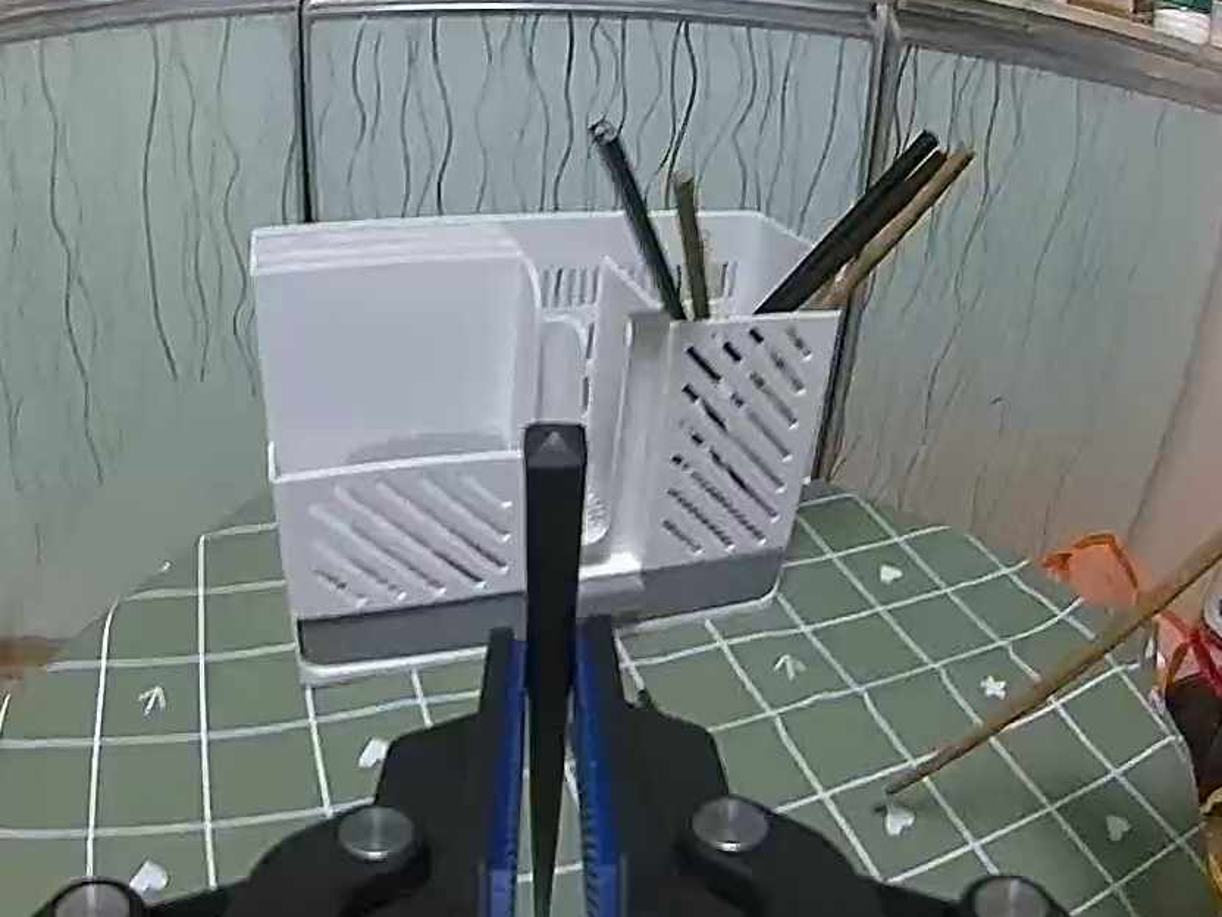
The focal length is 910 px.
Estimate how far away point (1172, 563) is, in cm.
82.4
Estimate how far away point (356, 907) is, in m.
0.066
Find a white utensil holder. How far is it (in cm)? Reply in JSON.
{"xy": [413, 350], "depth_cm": 34.5}
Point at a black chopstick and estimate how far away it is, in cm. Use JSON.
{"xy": [601, 131], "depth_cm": 28.2}
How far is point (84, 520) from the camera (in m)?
0.808
